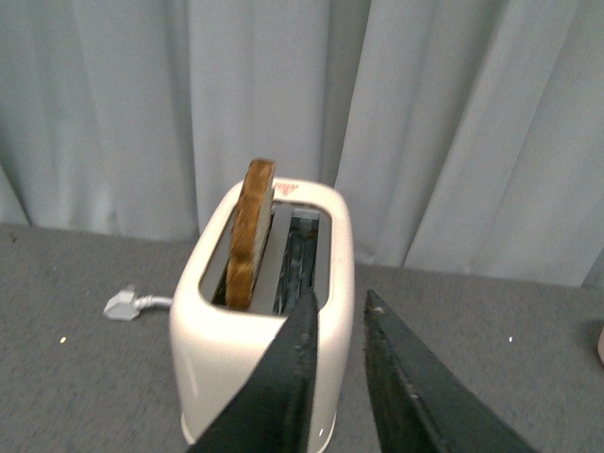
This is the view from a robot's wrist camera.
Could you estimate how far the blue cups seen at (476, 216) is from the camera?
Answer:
This photo doesn't show any blue cups.
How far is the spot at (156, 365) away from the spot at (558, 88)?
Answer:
The distance is about 51.9 centimetres.
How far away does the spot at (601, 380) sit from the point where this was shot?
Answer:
Approximately 41.2 centimetres.
